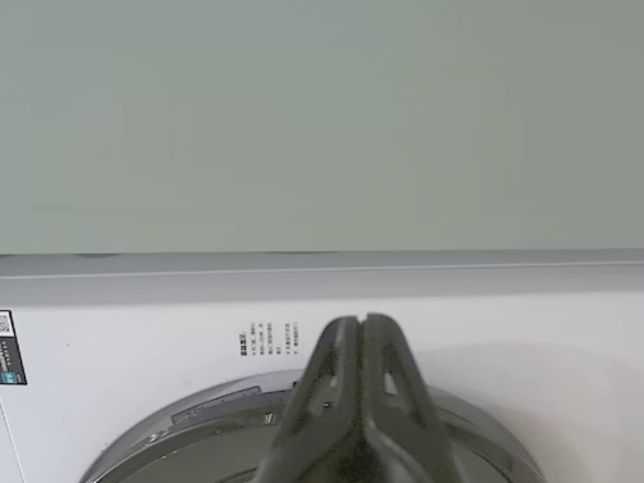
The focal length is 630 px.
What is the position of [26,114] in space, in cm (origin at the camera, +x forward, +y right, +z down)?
(45.2, -20.3, -8.7)

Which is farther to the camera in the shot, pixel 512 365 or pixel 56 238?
pixel 512 365

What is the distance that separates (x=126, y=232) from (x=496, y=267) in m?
0.297

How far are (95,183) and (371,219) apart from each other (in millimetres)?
207

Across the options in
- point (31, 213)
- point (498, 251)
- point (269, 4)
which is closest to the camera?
point (269, 4)

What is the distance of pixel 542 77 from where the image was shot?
0.462 metres

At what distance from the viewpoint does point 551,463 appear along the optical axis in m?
0.579

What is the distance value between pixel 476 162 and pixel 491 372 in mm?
185

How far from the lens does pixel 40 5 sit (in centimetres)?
42.9

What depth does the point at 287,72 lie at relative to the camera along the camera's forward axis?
17.80 inches

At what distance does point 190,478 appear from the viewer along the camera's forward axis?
0.541m

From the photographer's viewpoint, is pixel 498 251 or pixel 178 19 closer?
pixel 178 19

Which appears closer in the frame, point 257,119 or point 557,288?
point 257,119

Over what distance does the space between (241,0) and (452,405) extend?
355mm

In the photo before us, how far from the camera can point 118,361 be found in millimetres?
512

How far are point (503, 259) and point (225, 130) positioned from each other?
24.8 centimetres

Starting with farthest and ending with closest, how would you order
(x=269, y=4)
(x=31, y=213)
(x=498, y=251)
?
(x=498, y=251), (x=31, y=213), (x=269, y=4)

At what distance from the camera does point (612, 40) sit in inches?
17.87

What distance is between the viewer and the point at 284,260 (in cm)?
51.4

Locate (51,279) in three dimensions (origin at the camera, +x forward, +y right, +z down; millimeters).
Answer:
(504, -211, 31)

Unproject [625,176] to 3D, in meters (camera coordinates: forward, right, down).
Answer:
(0.492, 0.243, -0.052)

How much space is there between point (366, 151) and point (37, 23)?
0.237 meters

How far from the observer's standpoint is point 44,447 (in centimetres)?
54.2
